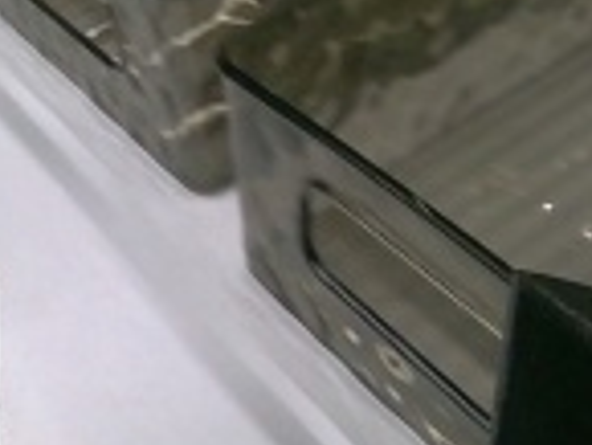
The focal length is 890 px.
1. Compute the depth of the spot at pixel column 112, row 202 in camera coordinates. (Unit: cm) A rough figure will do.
The spot at pixel column 112, row 202 lies at roughly 28 cm from the camera.
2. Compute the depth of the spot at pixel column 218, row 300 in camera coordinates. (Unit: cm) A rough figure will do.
The spot at pixel column 218, row 300 lies at roughly 26 cm from the camera.
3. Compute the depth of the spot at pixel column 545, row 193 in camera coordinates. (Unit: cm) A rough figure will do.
The spot at pixel column 545, row 193 lies at roughly 28 cm from the camera.
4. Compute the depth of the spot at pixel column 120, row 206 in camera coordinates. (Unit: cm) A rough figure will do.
The spot at pixel column 120, row 206 lies at roughly 28 cm from the camera.
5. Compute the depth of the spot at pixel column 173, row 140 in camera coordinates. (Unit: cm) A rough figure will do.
The spot at pixel column 173, row 140 lies at roughly 28 cm from the camera.
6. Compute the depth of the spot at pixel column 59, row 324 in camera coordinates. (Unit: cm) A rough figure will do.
The spot at pixel column 59, row 324 lies at roughly 25 cm from the camera.
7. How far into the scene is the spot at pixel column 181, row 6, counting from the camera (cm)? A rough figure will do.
The spot at pixel column 181, row 6 has a depth from the camera of 23 cm.
